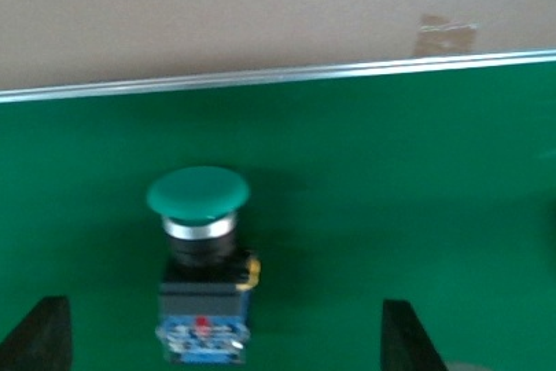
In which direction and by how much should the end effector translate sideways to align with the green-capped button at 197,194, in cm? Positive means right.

-1.6

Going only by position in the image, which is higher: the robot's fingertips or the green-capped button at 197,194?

the green-capped button at 197,194

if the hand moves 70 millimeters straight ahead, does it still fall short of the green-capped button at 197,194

no

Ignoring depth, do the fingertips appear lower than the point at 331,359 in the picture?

no

